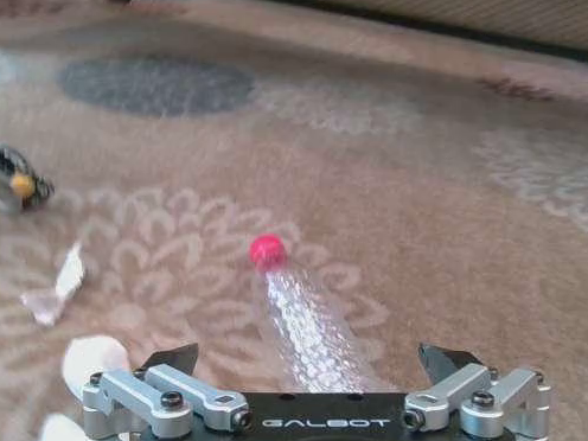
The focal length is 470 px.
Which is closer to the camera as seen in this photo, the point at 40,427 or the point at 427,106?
the point at 40,427

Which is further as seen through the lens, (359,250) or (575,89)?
(575,89)

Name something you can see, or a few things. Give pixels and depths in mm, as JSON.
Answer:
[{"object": "small white scrap", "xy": [70, 274], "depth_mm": 395}, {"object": "red cap", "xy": [267, 251], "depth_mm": 413}, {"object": "dark scrap", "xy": [10, 179], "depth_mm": 446}]

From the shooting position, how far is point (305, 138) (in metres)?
0.746

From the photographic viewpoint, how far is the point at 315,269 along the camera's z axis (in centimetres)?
46.4

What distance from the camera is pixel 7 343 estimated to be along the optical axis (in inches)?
13.41

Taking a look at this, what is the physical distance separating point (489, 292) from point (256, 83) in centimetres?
65.8

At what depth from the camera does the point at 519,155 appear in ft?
2.647

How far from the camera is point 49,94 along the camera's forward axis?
762mm

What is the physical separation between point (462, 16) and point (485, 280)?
1458mm

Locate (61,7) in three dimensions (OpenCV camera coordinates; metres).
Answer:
(-0.647, -0.591, 1.302)

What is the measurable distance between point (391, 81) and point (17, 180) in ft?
2.836

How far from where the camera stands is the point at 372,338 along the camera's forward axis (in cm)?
39.5

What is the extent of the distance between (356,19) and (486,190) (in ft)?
4.247

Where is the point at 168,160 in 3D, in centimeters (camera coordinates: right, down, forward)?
(-16.7, -8.0, 62.2)

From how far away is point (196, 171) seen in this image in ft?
1.988

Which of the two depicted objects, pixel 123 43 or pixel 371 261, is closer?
pixel 371 261

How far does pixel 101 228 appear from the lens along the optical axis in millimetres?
476
